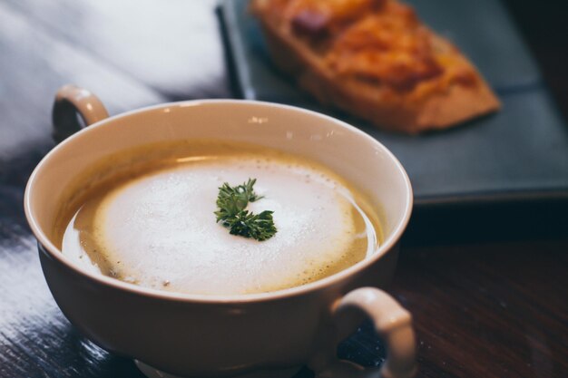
From one end to the other, the creamy soup at pixel x=189, y=235 is roughly 4 inches.
The creamy soup at pixel x=189, y=235 appears at a camera distance of 14 inches.
The distance from the bowl handle at pixel x=73, y=109 to the creamy soup at pixel x=189, y=235 is 3 inches.
The parsley garnish at pixel x=241, y=216 and the bowl rim at pixel x=217, y=297 are 2 inches apart.
The span of the bowl rim at pixel x=217, y=297 along its longest direction is 4 inches.
